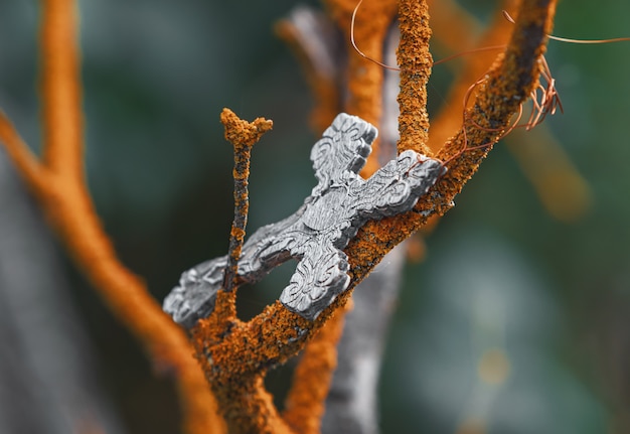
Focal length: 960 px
Operator: How long is the orange lichen covered branch near (241, 177) at its longest point? Answer in a sentence.
Robot: It's about 2.5 cm long.
Operator: What distance separates the orange lichen covered branch near (241, 177) from the metal cross pendant near (316, 226)? Tell me briefly.
Robot: About 1.4 cm apart.
